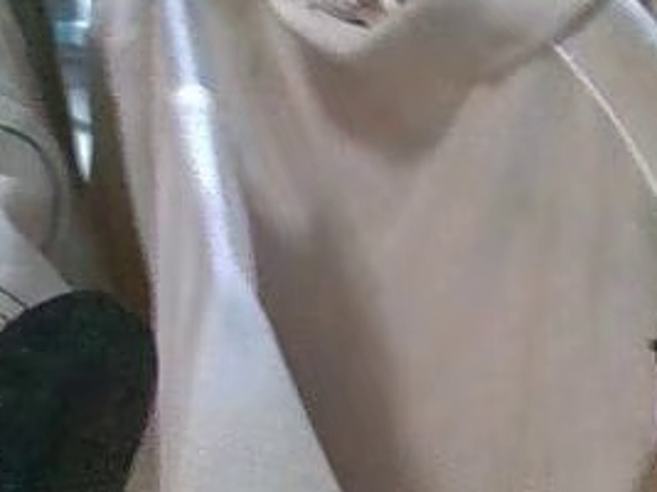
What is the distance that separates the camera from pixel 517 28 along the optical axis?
201 mm

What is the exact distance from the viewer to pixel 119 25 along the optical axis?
10.10 inches

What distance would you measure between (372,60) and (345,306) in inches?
2.61

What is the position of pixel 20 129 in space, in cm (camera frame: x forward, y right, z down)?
(28.9, -8.9, -3.4)

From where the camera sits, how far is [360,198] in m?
0.260

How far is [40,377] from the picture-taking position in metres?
0.080

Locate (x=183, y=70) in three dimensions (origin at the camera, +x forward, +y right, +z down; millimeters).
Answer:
(239, -35, -42)

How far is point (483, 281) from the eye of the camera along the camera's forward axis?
0.746 feet

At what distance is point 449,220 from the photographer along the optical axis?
235 mm

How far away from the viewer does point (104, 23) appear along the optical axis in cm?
25.8

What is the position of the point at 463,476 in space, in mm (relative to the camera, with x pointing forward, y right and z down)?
(237, 32, 55)

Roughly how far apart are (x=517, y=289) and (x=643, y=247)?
0.039m

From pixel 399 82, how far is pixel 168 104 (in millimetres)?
54

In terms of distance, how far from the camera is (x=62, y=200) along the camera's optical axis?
29.5 centimetres

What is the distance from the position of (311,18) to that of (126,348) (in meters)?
0.178

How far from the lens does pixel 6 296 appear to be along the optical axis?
0.899 feet
